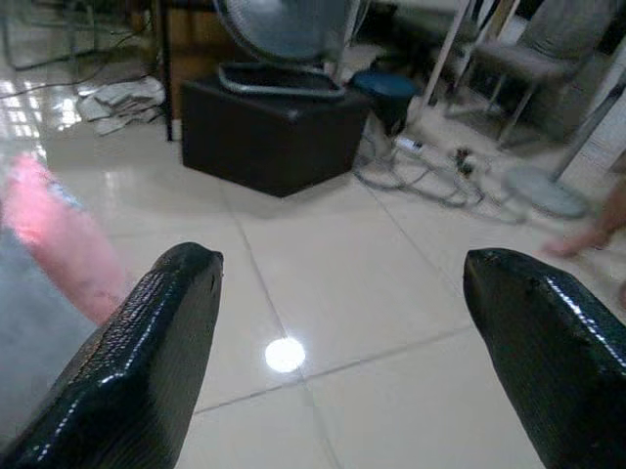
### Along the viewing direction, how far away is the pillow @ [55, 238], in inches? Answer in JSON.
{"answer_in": 24.7}

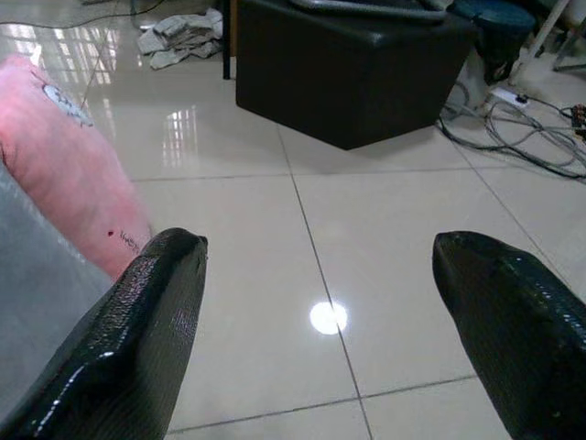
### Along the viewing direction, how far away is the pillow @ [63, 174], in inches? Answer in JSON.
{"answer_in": 17.7}

